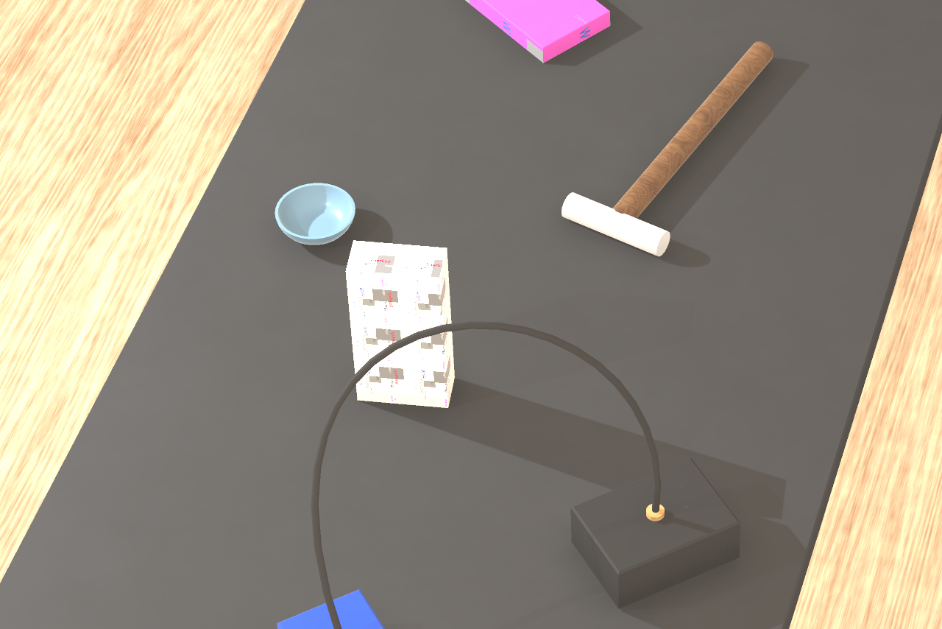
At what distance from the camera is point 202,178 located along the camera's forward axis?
466.5 cm

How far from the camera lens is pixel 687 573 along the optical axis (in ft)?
9.70

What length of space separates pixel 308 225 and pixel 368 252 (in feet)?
0.94

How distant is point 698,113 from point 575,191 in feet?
0.51

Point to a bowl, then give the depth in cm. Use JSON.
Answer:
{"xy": [315, 213], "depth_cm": 330.8}

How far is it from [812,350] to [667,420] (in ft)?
0.54

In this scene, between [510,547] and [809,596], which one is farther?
[809,596]

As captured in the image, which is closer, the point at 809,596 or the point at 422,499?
the point at 422,499

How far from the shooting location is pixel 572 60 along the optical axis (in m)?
3.46

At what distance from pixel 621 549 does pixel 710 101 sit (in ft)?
2.06

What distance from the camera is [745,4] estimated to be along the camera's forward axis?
351.4 cm

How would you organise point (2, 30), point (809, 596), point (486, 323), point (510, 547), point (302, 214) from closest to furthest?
point (486, 323) → point (510, 547) → point (302, 214) → point (809, 596) → point (2, 30)

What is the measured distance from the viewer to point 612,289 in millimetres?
3223

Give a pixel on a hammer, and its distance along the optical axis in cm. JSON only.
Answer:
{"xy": [667, 163], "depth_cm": 331.0}

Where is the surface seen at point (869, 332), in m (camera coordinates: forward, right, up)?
(3.170, 0.385, -0.017)

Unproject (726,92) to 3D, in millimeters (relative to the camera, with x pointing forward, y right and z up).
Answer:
(3380, 263, 228)

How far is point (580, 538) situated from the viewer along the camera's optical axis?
2.97 m

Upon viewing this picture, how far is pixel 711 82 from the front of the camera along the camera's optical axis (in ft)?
11.25

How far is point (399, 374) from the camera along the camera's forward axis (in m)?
3.10
